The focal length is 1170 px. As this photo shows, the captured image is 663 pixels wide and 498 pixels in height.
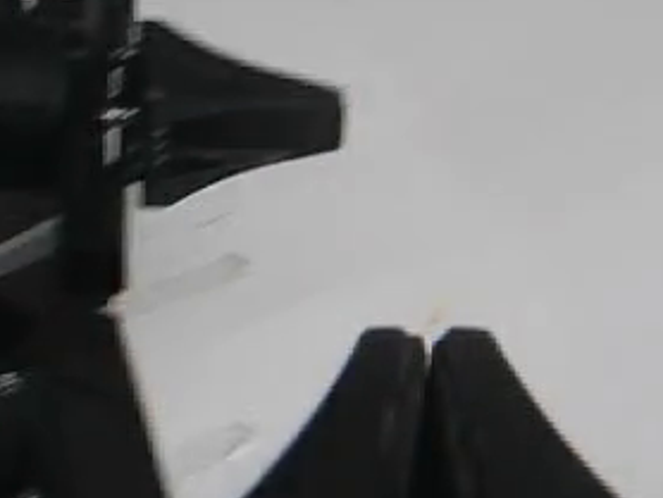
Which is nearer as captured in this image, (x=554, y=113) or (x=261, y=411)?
(x=261, y=411)

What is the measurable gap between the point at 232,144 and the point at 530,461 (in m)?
0.314

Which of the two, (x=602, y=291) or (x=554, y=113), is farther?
(x=554, y=113)

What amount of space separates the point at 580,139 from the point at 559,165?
0.028 metres

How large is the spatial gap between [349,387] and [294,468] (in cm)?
1.5

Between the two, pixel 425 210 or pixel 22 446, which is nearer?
pixel 22 446

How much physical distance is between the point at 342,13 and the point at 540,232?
10.72 inches

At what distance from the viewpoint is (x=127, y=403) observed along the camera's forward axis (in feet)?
1.819

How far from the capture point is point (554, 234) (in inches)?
23.74

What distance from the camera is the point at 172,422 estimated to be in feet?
1.786

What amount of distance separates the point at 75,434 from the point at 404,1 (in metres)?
0.401

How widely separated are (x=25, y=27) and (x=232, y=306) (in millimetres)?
246

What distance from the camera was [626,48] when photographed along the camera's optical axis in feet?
2.376

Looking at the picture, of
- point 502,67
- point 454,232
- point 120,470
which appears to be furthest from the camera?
point 502,67

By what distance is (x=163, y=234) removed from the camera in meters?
0.647

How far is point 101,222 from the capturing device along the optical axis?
1.214 feet

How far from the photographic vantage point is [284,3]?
0.828 meters

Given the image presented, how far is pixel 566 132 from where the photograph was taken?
667mm

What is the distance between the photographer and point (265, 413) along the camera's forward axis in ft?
1.772

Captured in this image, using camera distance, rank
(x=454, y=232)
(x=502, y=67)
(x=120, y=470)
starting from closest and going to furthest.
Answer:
(x=120, y=470) → (x=454, y=232) → (x=502, y=67)

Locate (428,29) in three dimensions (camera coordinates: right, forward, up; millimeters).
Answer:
(64, 774, 146)

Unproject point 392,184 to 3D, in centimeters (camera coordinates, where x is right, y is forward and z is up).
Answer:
(3.4, 65.4, 3.6)

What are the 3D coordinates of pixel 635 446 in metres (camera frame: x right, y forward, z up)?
(0.128, 0.497, -0.083)
